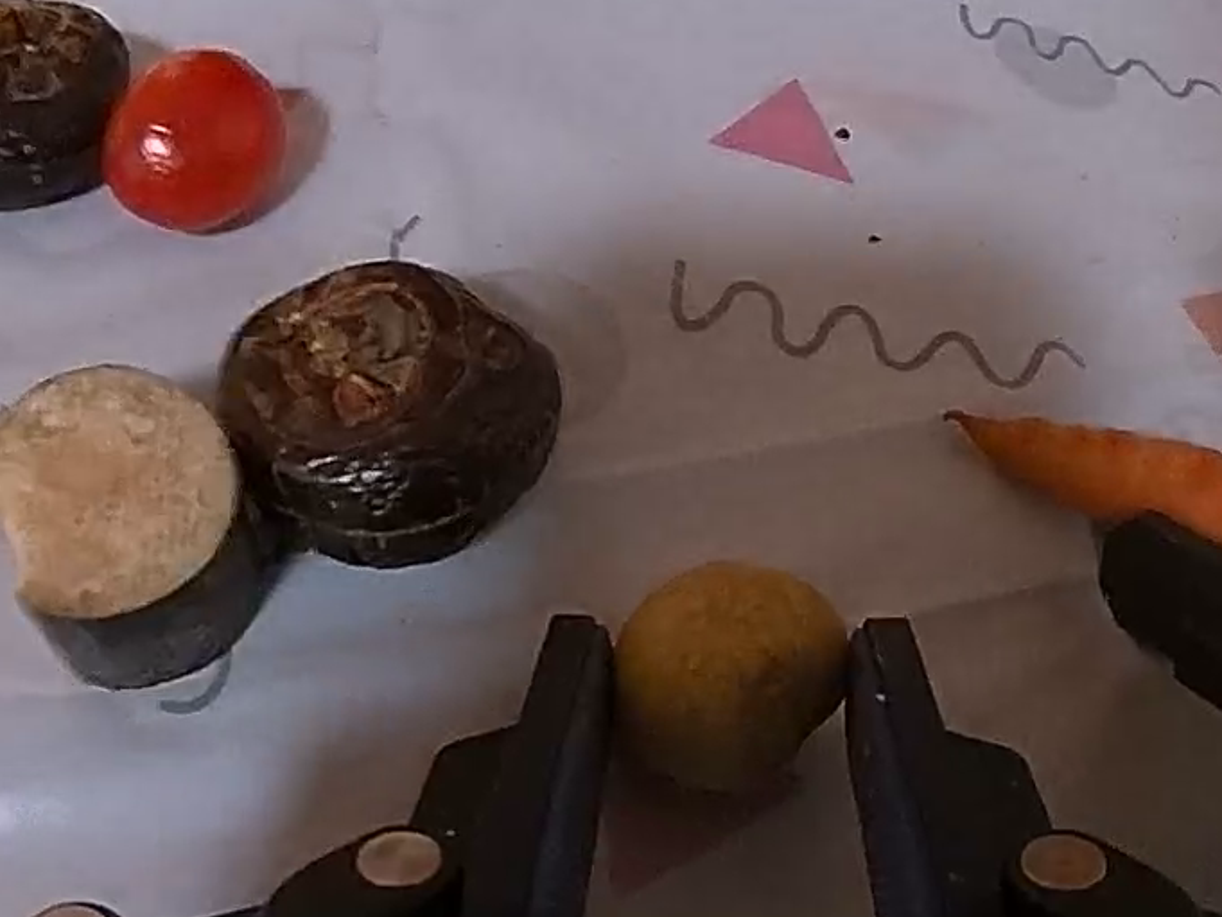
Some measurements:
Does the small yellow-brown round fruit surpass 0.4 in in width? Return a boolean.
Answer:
true
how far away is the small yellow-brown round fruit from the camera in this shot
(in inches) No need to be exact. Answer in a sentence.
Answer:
The depth at the small yellow-brown round fruit is 4 in.
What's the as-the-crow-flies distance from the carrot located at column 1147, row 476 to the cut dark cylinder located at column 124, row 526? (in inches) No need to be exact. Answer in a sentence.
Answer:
The distance from the carrot to the cut dark cylinder is 5 in.
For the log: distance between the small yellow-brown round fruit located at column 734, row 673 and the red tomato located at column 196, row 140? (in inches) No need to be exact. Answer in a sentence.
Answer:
A straight line from the small yellow-brown round fruit to the red tomato would be 4 in long.
